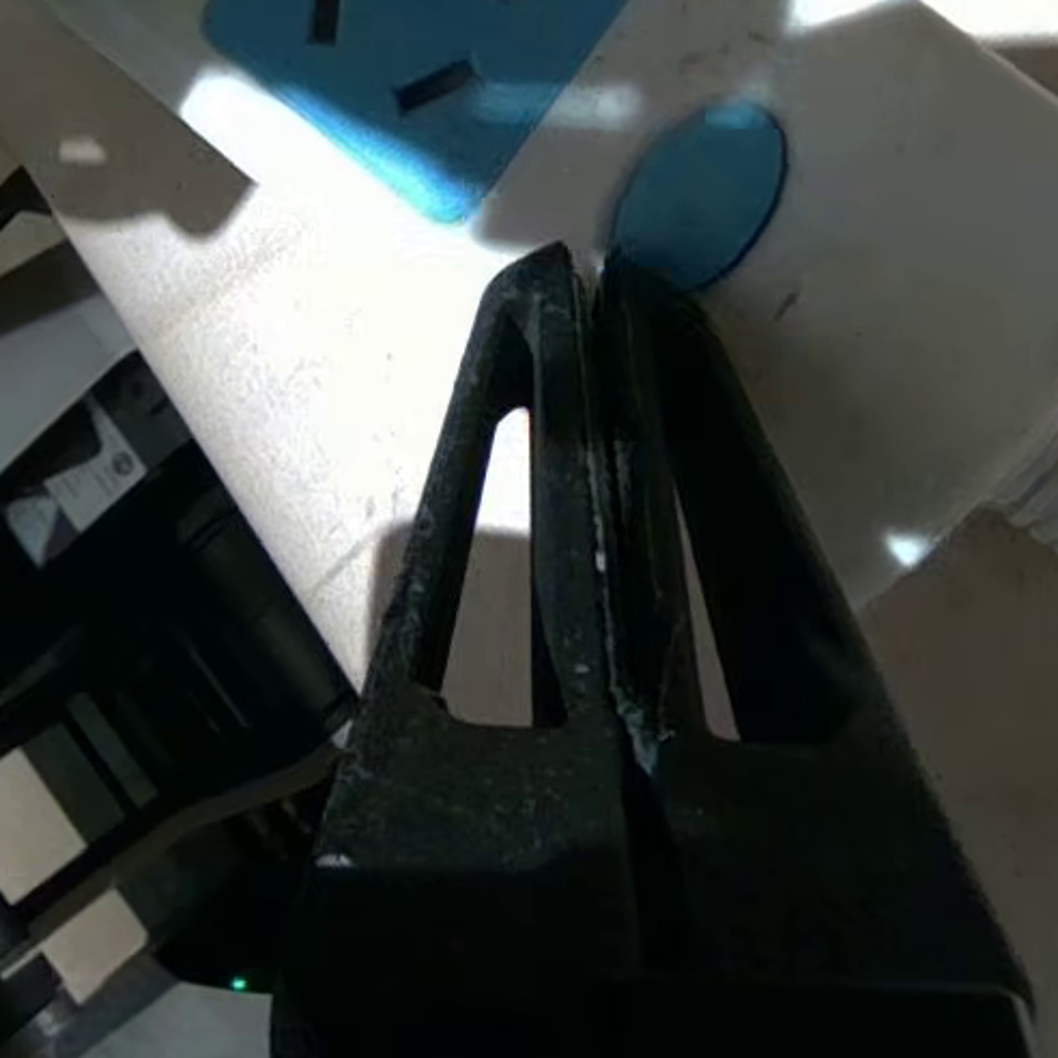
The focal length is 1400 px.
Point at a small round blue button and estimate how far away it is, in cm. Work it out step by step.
Pixel: (697, 198)
Edges: (654, 271), (756, 107)
Apparent size = sqrt((756 - 654)^2 + (271 - 107)^2) = 193 px
Real size ≈ 1.8 cm
Distance = focal length * real size / apparent size = 1400 * 1.8 / 193 = 13.1 cm
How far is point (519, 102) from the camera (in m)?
0.135
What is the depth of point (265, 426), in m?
0.185
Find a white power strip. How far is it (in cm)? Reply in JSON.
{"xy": [947, 280], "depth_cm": 12.3}
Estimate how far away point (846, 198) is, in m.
0.125
